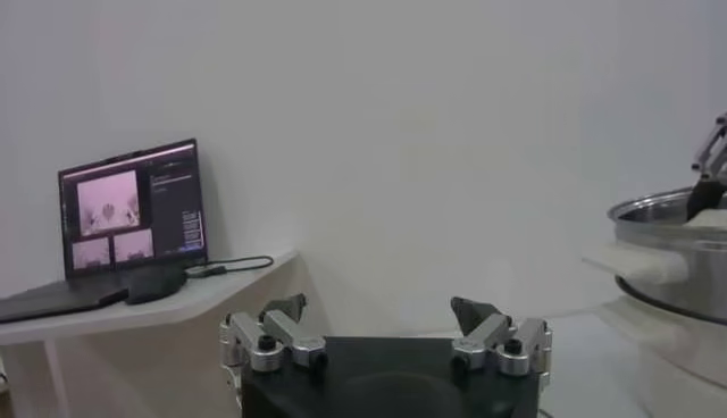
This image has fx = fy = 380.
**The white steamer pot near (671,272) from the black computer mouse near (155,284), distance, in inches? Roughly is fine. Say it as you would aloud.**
twenty-three inches

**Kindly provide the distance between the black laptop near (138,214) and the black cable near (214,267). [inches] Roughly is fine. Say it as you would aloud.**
twelve inches

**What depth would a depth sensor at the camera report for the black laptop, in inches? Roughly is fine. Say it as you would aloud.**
thirty-one inches

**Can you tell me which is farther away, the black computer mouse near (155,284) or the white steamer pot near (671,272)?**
the black computer mouse

